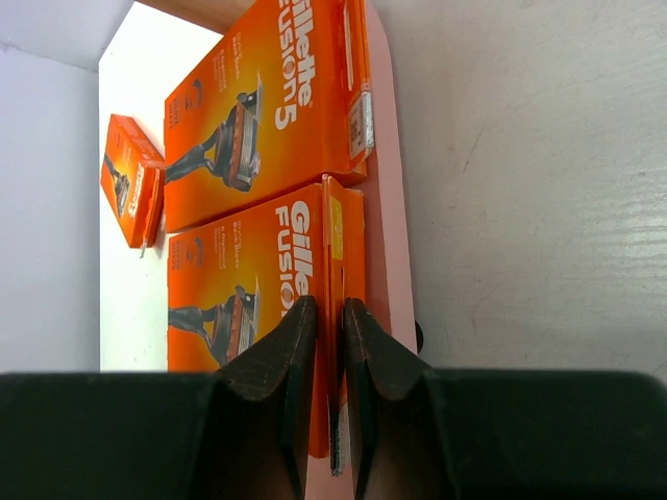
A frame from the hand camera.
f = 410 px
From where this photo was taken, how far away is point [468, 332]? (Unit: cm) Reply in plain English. The camera is separated from point [468, 332] by 17.0 centimeters.
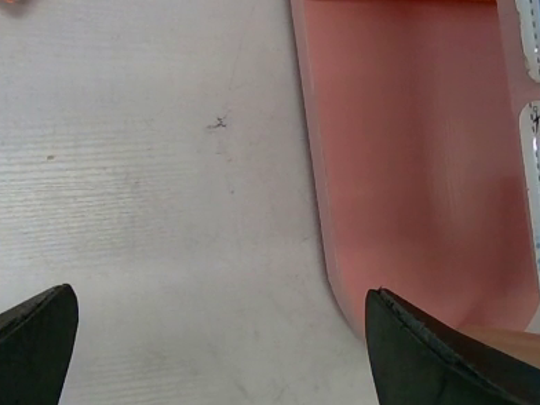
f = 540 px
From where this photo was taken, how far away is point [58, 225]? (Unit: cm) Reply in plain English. The camera is separated from point [58, 225] by 31.5 centimeters.
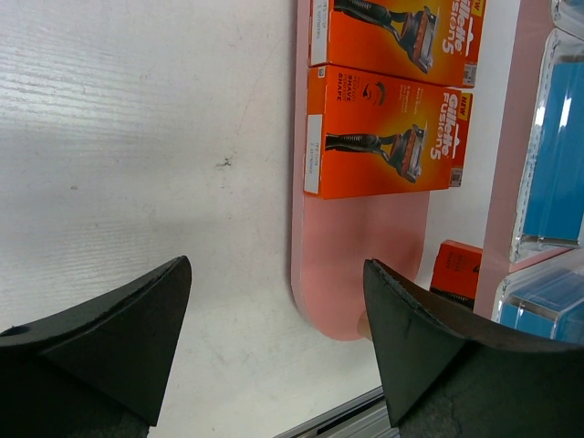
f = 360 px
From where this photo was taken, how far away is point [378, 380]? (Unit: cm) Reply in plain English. The camera is separated from point [378, 380] by 46.9 centimeters.
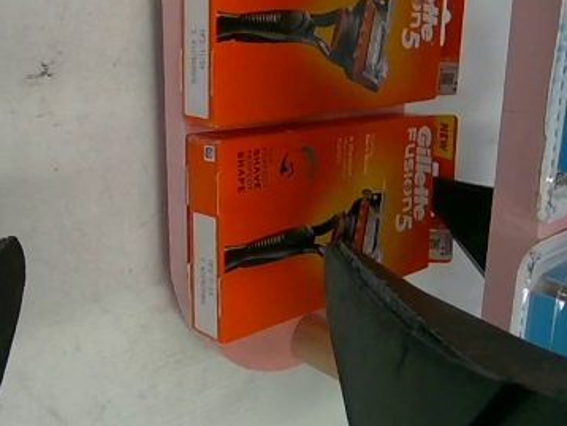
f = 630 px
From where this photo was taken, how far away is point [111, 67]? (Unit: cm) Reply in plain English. The camera is separated from point [111, 67] by 28.7 centimeters.
